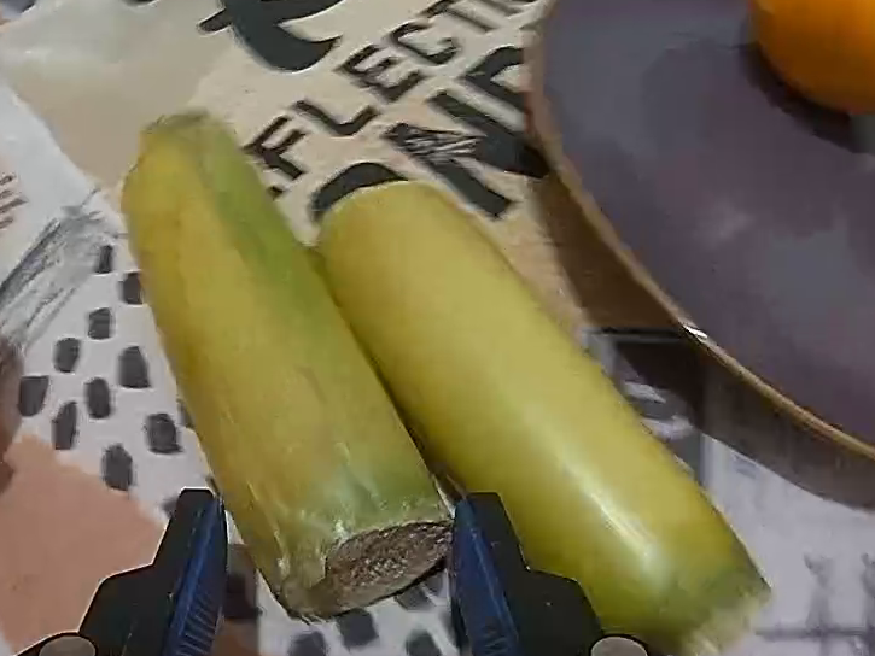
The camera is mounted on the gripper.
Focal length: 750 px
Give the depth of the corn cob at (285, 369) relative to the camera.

0.127 m

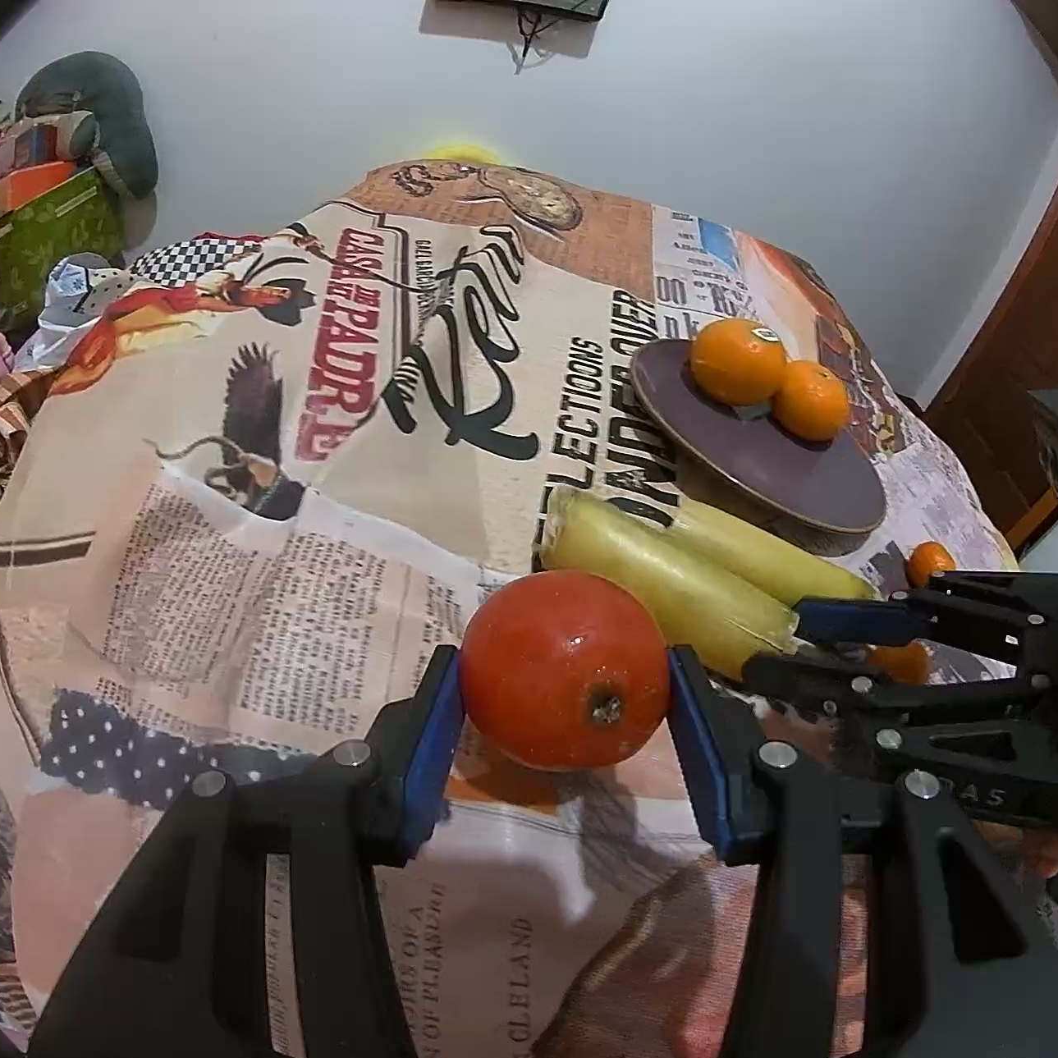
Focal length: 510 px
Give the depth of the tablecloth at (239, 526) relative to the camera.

0.189 m

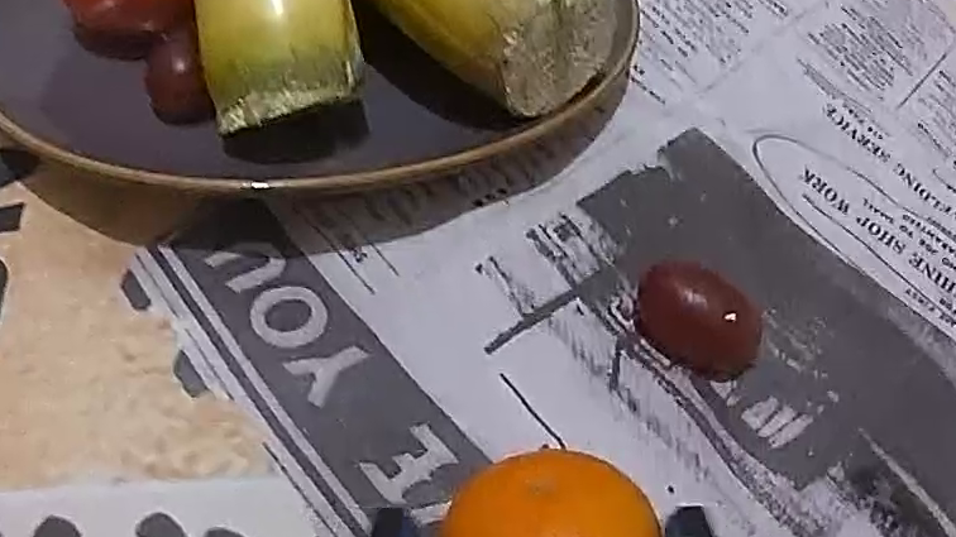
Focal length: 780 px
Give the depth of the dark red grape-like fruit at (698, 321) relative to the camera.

0.159 m

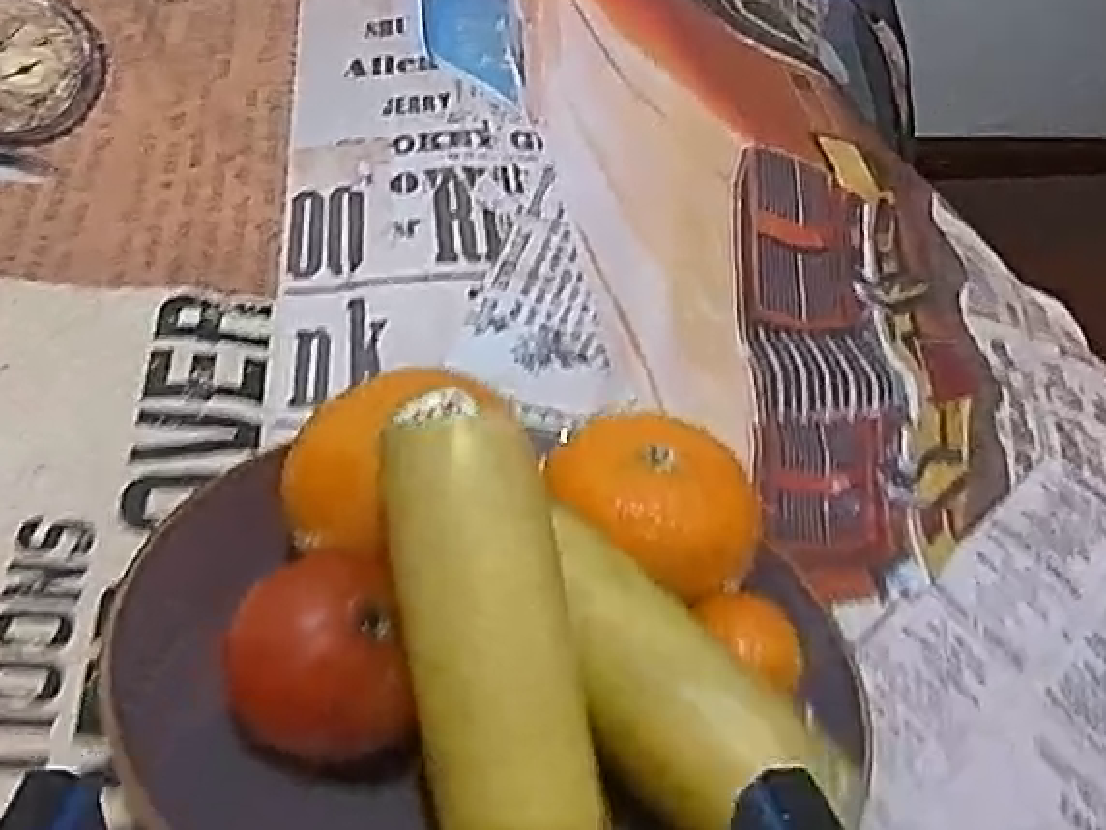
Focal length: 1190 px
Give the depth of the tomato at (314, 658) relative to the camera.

0.261 m

